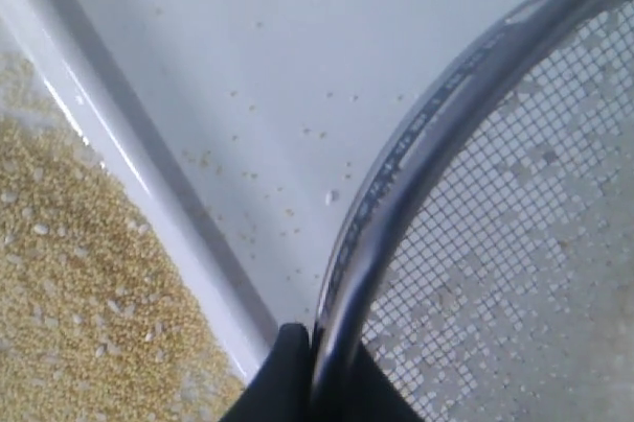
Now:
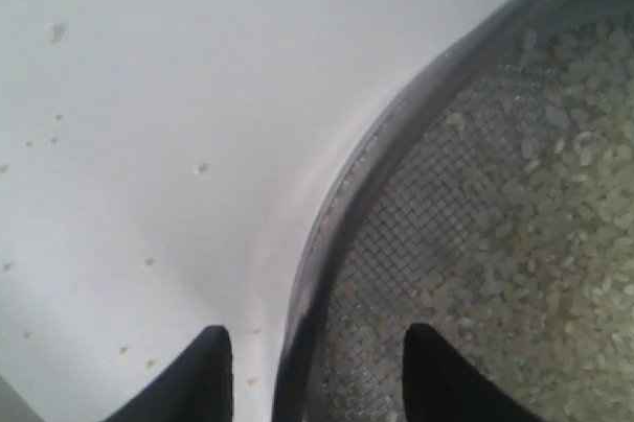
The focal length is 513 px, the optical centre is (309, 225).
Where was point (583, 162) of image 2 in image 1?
out of view
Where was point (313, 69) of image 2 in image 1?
out of view
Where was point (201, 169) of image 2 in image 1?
out of view
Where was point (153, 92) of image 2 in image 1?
out of view
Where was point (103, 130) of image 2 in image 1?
out of view
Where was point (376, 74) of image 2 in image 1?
out of view
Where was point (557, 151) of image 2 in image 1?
out of view
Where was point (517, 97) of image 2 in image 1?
out of view
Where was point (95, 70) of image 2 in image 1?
out of view
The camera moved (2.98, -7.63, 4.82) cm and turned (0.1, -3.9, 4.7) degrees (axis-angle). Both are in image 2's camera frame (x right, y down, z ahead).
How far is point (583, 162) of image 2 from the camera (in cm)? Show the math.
In image 1: out of view, so can't triangulate
Estimated depth ≈ 13.1 cm
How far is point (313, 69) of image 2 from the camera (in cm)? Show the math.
In image 1: out of view, so can't triangulate
Estimated depth ≈ 12.7 cm
